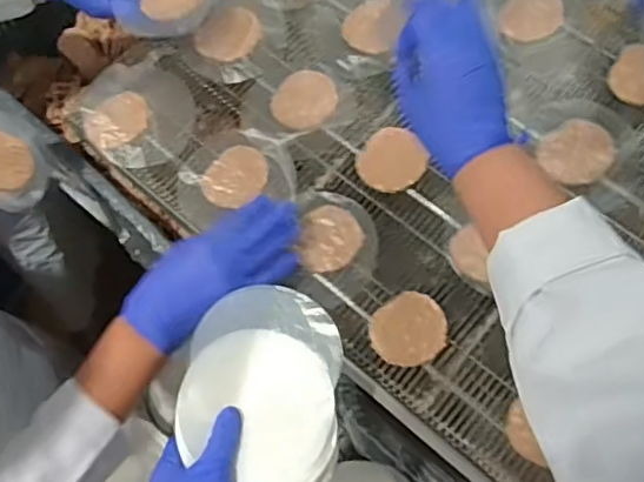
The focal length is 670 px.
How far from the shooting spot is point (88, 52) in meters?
0.98

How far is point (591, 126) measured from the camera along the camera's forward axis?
702 mm

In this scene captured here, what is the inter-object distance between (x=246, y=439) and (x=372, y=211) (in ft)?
0.90

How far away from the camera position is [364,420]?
2.517ft

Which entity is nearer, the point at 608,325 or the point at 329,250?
the point at 608,325

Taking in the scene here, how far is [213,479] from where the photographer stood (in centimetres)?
49.9

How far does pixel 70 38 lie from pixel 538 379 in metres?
0.86

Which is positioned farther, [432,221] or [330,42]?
[330,42]

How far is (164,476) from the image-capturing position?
1.659ft

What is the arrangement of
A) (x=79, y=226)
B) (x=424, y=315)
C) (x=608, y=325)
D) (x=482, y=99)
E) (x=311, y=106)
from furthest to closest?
(x=79, y=226) > (x=311, y=106) > (x=424, y=315) > (x=482, y=99) > (x=608, y=325)

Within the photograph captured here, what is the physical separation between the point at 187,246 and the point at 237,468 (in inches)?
7.70

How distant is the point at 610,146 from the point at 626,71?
0.09 m

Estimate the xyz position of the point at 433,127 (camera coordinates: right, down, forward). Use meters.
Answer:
(0.091, -0.093, 0.555)

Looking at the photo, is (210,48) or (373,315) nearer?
(373,315)

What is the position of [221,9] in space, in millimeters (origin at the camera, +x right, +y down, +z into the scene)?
(-116, -268, 773)

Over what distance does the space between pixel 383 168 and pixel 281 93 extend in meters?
0.14

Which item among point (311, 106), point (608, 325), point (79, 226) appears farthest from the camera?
point (79, 226)

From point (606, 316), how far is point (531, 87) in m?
0.38

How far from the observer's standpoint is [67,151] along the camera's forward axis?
33.18 inches

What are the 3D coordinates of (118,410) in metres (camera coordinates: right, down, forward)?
(-0.174, 0.145, 0.565)

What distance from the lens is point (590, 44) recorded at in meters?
0.74

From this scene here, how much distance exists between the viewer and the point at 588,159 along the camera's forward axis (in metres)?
0.69

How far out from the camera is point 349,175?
70.0 cm
